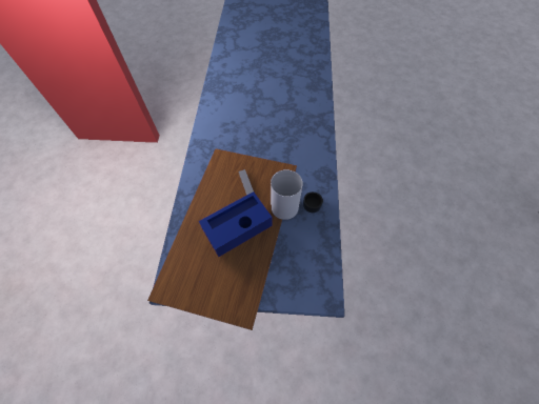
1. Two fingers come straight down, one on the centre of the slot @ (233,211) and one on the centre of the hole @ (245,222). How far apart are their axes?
47 mm
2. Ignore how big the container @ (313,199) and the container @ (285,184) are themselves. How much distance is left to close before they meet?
14 mm
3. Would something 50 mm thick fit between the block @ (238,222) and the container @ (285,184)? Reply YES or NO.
NO
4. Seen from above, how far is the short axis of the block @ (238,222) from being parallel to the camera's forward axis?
33 degrees
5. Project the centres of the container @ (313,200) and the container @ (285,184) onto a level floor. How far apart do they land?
84 mm
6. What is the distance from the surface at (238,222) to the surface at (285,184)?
178 mm
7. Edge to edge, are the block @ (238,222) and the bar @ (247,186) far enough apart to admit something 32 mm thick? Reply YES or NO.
NO
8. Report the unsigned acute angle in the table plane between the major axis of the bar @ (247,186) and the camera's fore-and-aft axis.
19 degrees
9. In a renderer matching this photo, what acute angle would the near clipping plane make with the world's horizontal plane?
30 degrees
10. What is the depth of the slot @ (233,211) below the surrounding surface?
16 mm
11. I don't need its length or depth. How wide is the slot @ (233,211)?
32 mm
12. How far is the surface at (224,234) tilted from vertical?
90 degrees
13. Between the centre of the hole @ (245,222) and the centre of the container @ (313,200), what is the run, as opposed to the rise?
214 mm
